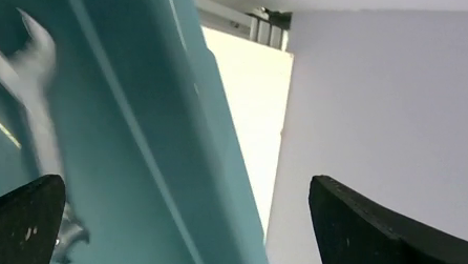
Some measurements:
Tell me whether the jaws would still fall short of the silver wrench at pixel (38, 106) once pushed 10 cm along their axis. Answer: Nope
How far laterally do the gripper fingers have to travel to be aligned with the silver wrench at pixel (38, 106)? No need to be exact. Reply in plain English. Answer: From here, 7 cm to the left.
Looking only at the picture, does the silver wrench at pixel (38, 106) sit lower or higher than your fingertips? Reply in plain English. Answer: The silver wrench at pixel (38, 106) is higher in the picture.
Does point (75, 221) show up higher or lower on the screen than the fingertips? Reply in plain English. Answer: Point (75, 221) is lower in the image.
